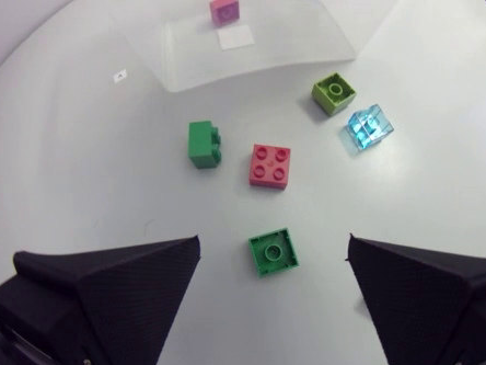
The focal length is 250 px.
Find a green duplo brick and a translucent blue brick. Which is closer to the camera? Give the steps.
Green duplo brick: pixel (204, 138), depth ≈ 19.5 cm
Translucent blue brick: pixel (369, 127), depth ≈ 22.1 cm
Compare the depths: 19.5 < 22.1
Closer to the camera: green duplo brick
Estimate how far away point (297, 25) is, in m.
0.189
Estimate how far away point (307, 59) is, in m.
0.249
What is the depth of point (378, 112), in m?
0.221
